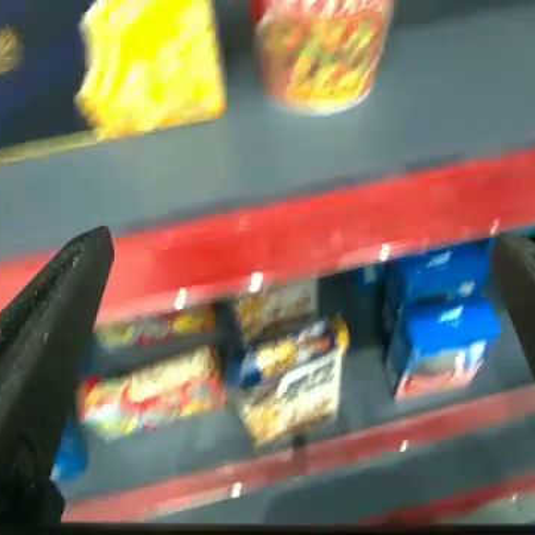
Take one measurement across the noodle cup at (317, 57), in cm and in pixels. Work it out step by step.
Real size: about 6.5 cm
Edge pixels: (259, 57), (379, 57)
Apparent size = 379 - 259 = 120 px
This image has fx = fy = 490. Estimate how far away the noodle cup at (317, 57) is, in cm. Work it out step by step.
Distance from the camera = focal length * real size / apparent size = 490 * 6.5 / 120 = 26.5 cm
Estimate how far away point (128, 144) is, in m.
0.269
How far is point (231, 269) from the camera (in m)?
0.248
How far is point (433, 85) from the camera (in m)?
0.287
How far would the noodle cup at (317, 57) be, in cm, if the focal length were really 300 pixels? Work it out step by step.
Distance from the camera = focal length * real size / apparent size = 300 * 6.5 / 120 = 16.2 cm
